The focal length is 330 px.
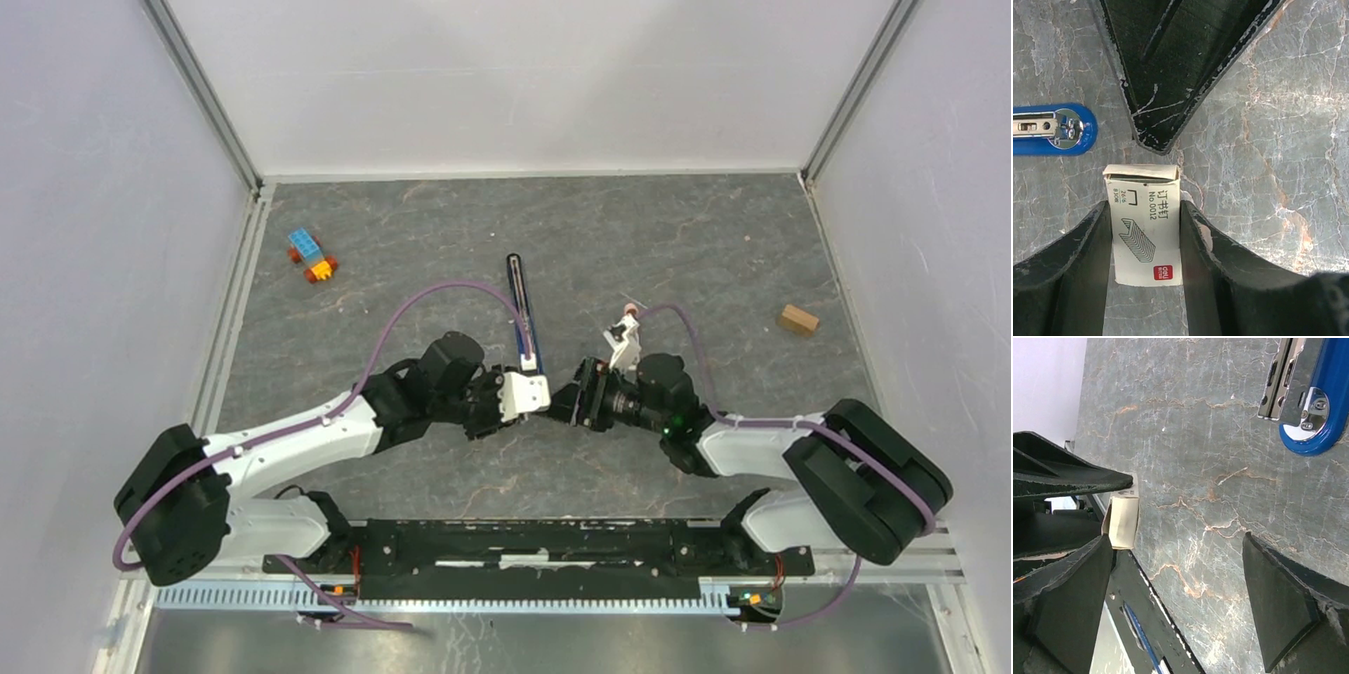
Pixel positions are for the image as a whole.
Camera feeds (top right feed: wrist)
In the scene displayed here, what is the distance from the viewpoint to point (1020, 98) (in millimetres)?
237

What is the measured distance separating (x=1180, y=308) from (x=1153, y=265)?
0.100 m

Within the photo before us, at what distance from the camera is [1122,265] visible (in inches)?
5.81

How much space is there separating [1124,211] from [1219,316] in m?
0.079

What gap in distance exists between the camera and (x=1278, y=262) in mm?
224

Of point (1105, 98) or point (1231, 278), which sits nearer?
point (1231, 278)

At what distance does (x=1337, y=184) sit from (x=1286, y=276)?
6.53 inches

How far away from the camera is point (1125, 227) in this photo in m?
0.140

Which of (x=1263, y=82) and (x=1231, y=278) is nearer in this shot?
(x=1231, y=278)

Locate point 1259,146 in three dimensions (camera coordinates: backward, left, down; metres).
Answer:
(-0.224, -0.051, -0.014)

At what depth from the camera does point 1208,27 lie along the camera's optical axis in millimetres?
99

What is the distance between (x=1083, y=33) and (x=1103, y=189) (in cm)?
11.4

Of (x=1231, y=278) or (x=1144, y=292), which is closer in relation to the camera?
(x=1231, y=278)

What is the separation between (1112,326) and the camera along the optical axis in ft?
0.770

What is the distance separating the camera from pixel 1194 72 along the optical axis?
0.106 meters

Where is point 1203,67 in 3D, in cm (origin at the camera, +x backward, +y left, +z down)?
(-10.5, -0.7, -3.2)

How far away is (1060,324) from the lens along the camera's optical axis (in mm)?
57
